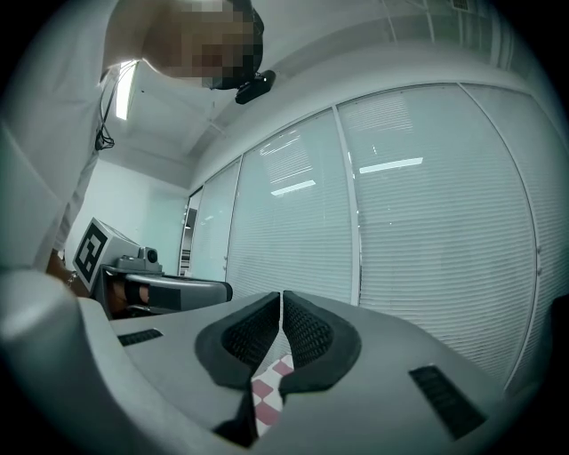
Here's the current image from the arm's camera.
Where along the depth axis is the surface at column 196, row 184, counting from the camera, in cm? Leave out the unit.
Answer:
230.1
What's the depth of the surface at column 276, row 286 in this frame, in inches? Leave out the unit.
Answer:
31.3
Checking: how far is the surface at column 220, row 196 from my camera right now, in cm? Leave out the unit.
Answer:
153.4
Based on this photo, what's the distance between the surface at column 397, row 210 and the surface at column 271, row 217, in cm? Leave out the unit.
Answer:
74.8
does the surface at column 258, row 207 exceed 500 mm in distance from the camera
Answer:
Yes.
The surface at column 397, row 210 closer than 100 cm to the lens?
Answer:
Yes.
